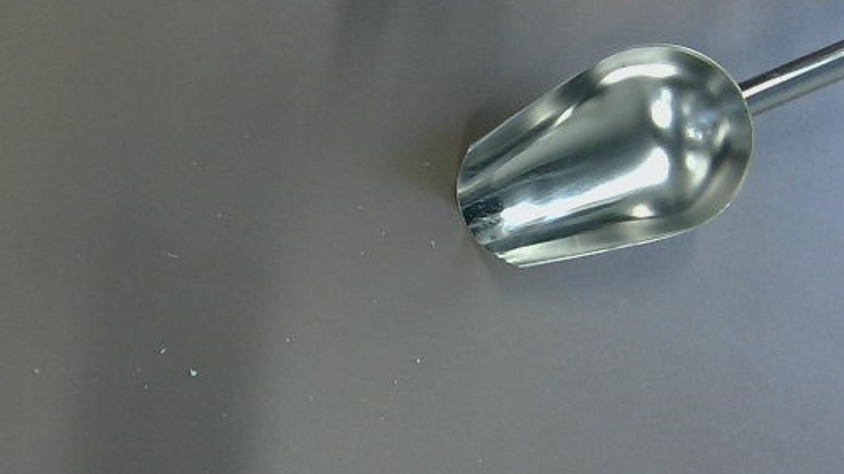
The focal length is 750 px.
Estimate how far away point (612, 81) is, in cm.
39.3
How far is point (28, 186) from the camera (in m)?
0.40
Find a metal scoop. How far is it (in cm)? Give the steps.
Location: (635, 152)
Opposite edges: (660, 45), (697, 224)
Size in the image = √((697 - 660)² + (224 - 45)²) = 183 px
Physical size ≈ 9.5 cm
Depth = focal length · physical size / size in the image = 750 · 9.5 / 183 = 38.9 cm
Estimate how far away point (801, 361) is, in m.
0.41
